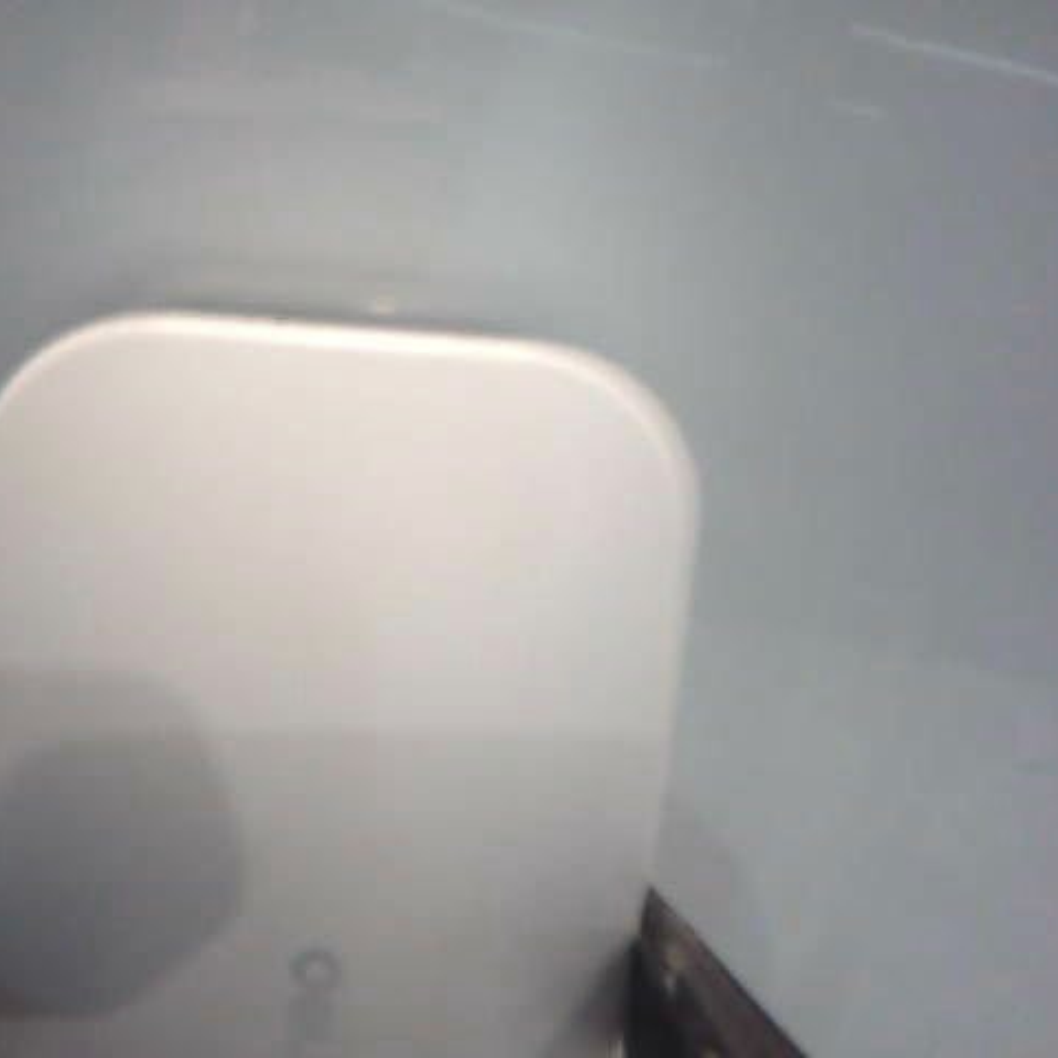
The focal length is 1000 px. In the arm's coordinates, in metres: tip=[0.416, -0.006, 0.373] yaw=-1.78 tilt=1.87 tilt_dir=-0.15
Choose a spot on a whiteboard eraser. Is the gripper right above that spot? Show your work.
Whiteboard eraser: at (336, 686)
Where the gripper would land: (295, 915)
Gap right in the picture ≈ -0.001 m
Gap up in the picture ≈ 0.000 m
Picture right, in the arm's axes = (cos(yaw), sin(yaw)) = (cos(-1.78), sin(-1.78)) = (-0.208, -0.978)
Picture up, in the arm's axes = (-sin(yaw), cos(yaw)) = (0.978, -0.208)
Move = gap right × picture right + gap up × picture up = -0.001 × (-0.208, -0.978) + 0.000 × (0.978, -0.208) = (0.000, 0.001) m
Target = tip + move = (0.416, -0.006) + (0.000, 0.001) = (0.416, -0.005) m
Length of the move = √(0.000² + 0.001²) = 0.001 m
Lined up (within 0.02 m)? 0.001 < 0.02, so yes
